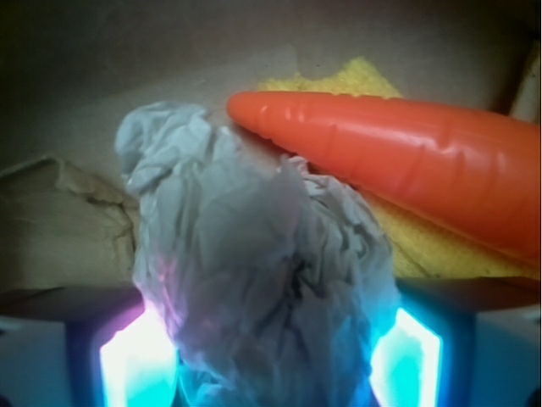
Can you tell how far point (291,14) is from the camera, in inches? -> About 2.8 inches
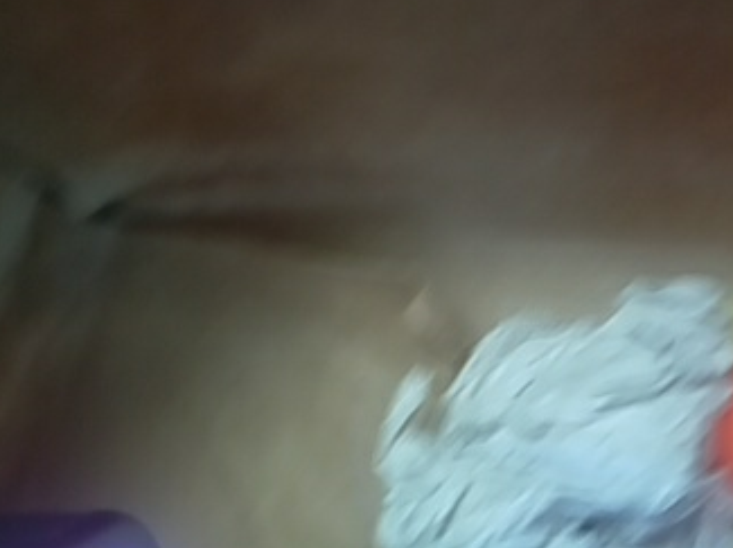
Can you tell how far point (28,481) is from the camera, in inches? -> About 6.8 inches
